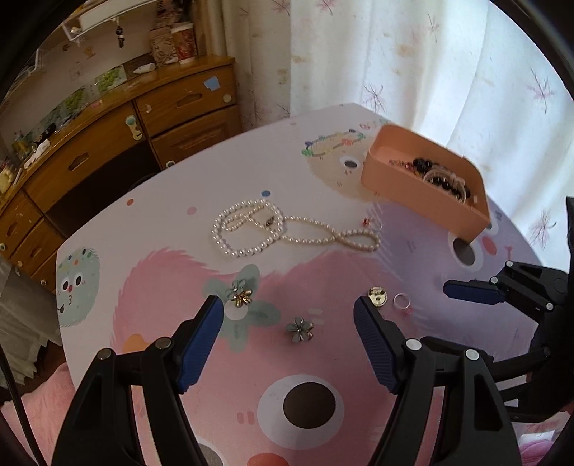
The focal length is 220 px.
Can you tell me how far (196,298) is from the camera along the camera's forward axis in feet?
0.614

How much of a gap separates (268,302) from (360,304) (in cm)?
9.7

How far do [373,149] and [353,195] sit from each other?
92 mm

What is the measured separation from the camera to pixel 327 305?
184mm

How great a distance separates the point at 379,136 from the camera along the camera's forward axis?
0.273 metres

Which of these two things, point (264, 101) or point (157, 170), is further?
point (157, 170)

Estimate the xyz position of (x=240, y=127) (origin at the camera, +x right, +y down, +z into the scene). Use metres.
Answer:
(-0.173, -0.440, 0.743)

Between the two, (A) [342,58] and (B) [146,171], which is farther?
(B) [146,171]

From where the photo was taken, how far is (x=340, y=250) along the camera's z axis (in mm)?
213

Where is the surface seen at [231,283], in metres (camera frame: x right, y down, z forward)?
(-0.049, 0.037, 0.195)

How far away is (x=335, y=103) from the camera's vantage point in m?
0.455

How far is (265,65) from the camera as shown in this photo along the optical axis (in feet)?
1.478

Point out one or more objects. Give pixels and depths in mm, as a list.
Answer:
- table [340, 122]: 355 mm
- pink tray [423, 201]: 222 mm

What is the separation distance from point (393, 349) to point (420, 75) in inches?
17.28

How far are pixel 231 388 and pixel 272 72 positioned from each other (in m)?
0.642

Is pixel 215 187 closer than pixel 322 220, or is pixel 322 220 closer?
pixel 322 220

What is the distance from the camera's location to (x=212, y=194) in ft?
0.837

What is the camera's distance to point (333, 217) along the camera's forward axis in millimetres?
235
